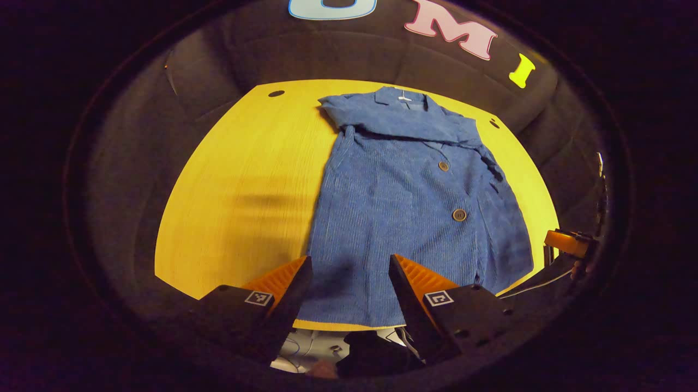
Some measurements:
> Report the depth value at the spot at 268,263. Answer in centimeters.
The camera is 19.8 centimeters from the spot at 268,263.
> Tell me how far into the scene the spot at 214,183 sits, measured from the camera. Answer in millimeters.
The spot at 214,183 sits about 257 millimeters away.
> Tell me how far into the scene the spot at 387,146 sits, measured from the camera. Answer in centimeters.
The depth is 30.1 centimeters.
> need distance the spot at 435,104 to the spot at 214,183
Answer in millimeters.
I get 592 millimeters.
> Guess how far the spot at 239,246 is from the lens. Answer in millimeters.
Roughly 206 millimeters.
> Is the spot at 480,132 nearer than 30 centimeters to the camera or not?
No.
